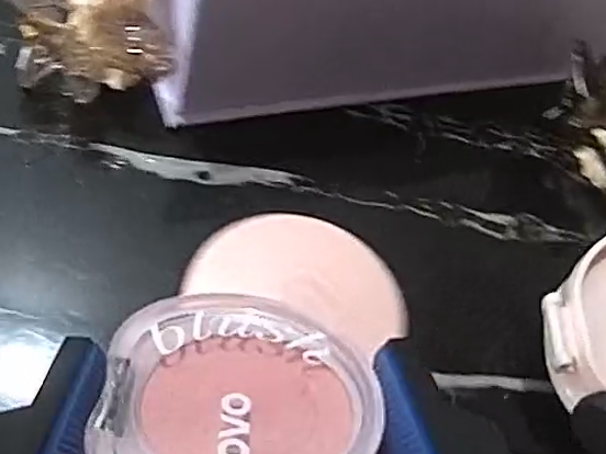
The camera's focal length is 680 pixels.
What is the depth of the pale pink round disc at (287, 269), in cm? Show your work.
True size: about 4.9 cm
Opposite edges: (205, 241), (406, 310)
Size in pixels = sqrt((406 - 205)^2 + (310 - 241)^2) = 213 px
Distance from the camera = focal length * true size / size in pixels = 680 * 4.9 / 213 = 15.6 cm
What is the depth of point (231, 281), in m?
0.147
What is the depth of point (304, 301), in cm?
14.7
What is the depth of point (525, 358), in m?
0.171
